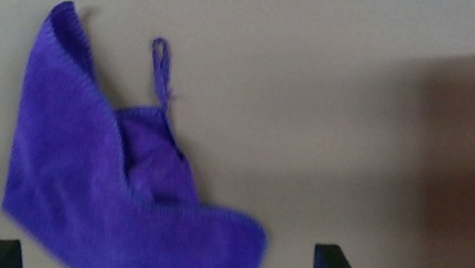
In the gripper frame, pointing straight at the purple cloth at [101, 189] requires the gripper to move down.
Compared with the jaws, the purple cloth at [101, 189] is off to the left.
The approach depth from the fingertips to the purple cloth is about 0.157 meters.
